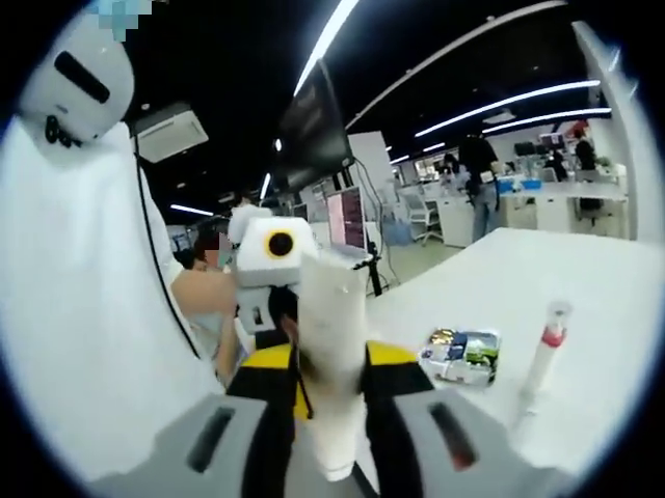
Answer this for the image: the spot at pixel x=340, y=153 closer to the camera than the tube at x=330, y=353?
nope
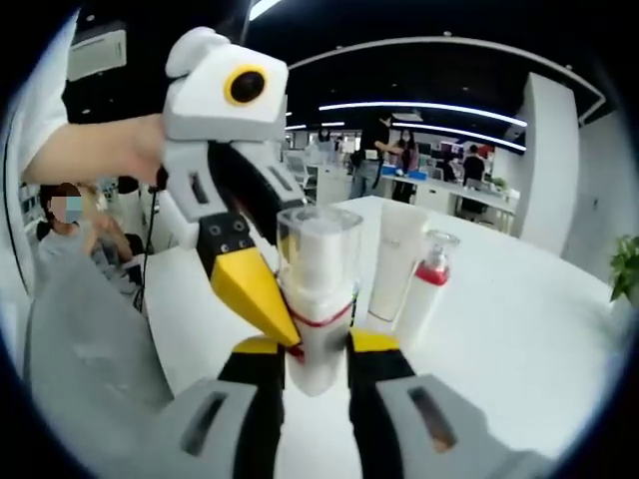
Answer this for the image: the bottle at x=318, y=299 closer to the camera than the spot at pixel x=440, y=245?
yep
